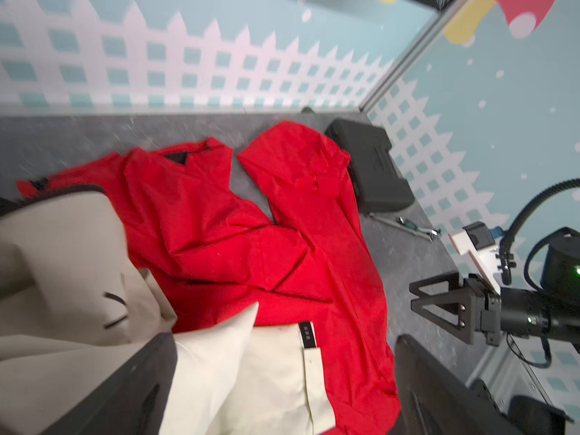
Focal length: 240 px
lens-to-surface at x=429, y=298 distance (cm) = 36.0
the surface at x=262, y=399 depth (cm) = 29.8
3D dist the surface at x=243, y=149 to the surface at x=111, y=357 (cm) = 40.1
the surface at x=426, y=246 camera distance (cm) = 67.5
